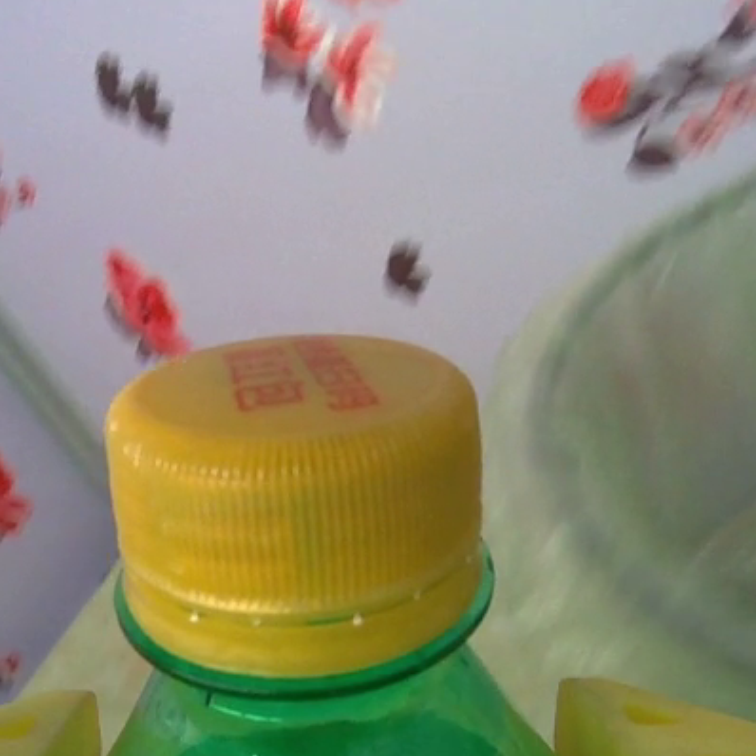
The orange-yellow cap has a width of 1.3 in.
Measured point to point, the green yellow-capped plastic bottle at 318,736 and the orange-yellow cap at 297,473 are 1.0 in apart.
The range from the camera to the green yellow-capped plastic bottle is 2.6 in.
